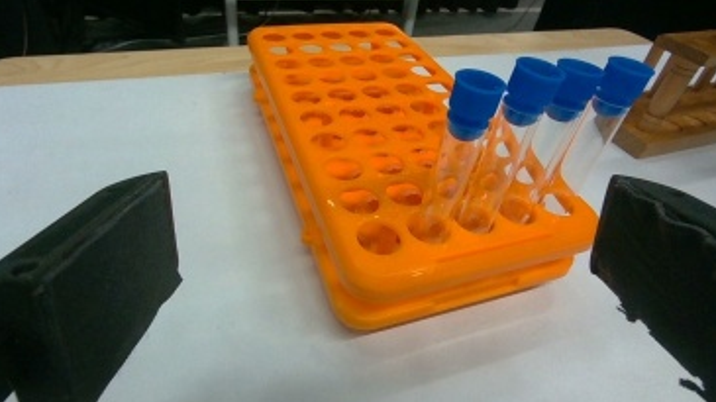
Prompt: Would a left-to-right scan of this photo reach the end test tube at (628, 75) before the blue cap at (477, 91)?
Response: no

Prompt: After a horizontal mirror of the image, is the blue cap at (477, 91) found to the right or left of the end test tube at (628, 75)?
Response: right

